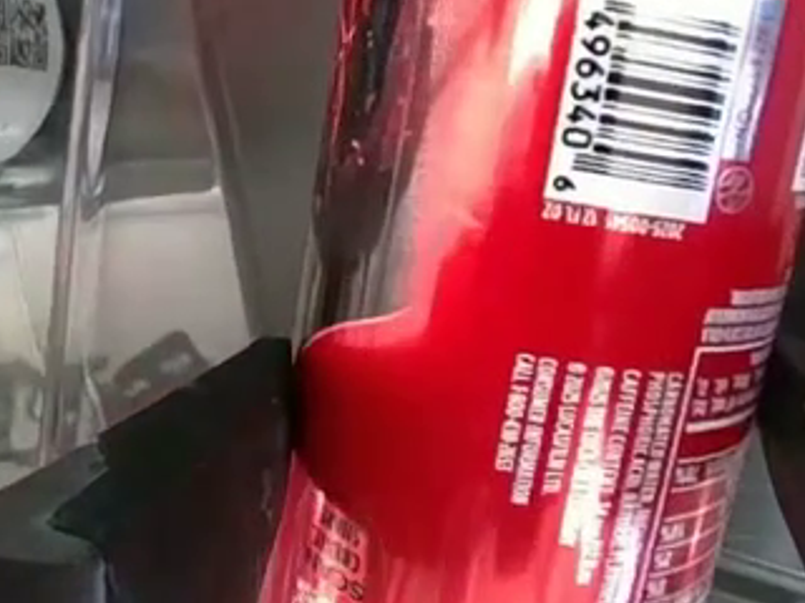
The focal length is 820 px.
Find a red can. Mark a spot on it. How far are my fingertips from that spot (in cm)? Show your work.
Where the fingertips would meet: at (525, 384), depth ≈ 10.9 cm
Red can: at (559, 287), depth ≈ 7.9 cm
Forward = object depth - fingertip depth = 7.9 - 10.9 = -3.0 cm
Right of the fingertips ≈ 0.0 cm
Down from the fingertips ≈ -1.4 cm
Straight-line distance = √(forward² + right² + down²) = √((-3.0)² + 0.0² + (-1.4)²) = 3.3 cm
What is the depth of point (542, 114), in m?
0.08
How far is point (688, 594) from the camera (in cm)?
9.2
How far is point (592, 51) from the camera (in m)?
0.08
